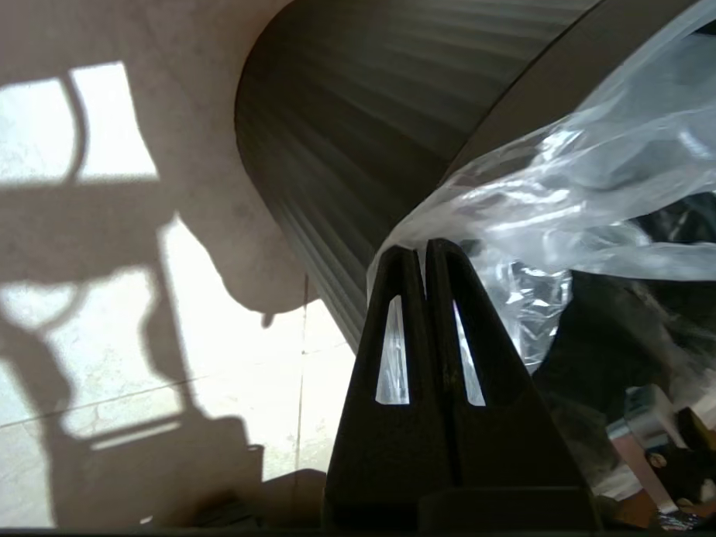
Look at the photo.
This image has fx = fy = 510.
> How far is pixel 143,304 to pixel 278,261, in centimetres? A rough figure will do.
Approx. 12 centimetres
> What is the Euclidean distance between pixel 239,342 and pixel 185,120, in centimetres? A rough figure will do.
Approx. 21 centimetres
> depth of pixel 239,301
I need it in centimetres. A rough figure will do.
Approx. 45 centimetres
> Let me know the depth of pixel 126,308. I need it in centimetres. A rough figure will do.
Approx. 41 centimetres
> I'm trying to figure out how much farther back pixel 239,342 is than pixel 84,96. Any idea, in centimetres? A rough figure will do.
Approx. 15 centimetres
